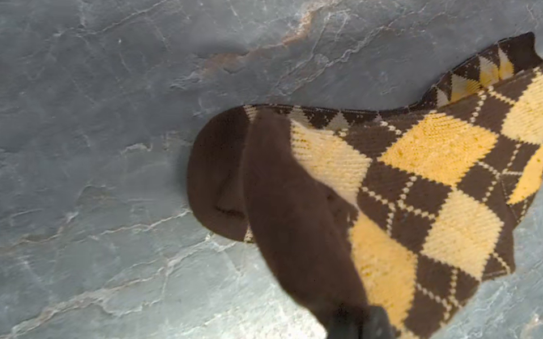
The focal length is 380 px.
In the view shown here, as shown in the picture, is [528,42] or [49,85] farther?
[528,42]

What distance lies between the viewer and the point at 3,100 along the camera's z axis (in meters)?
0.220

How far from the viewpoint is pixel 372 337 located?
83mm

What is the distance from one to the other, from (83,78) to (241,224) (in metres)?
0.113

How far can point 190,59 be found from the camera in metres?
0.239

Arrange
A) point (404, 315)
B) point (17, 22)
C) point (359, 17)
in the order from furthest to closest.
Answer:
1. point (359, 17)
2. point (17, 22)
3. point (404, 315)

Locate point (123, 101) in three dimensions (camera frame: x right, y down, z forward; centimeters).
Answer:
(-7.9, -3.8, 23.1)

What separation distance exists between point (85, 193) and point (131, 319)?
6.7cm

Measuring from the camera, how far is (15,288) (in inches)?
8.72

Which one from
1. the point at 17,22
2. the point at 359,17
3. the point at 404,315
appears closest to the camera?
the point at 404,315

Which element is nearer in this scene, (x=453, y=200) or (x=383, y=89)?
(x=453, y=200)

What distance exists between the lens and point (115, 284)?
230 millimetres

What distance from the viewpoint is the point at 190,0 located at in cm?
23.9

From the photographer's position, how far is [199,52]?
0.787ft

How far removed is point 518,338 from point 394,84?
8.42 inches

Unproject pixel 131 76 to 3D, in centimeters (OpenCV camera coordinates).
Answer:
(-7.6, -5.1, 23.2)

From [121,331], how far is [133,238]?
4.4 cm

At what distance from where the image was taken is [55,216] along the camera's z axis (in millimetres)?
225

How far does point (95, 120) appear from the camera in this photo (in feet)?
0.749

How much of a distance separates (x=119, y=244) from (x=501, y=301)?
27.2 cm

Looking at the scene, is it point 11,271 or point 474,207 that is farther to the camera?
point 11,271

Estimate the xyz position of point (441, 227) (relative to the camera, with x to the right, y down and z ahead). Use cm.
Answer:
(6.5, 2.1, 13.9)

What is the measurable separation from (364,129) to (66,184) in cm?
16.5
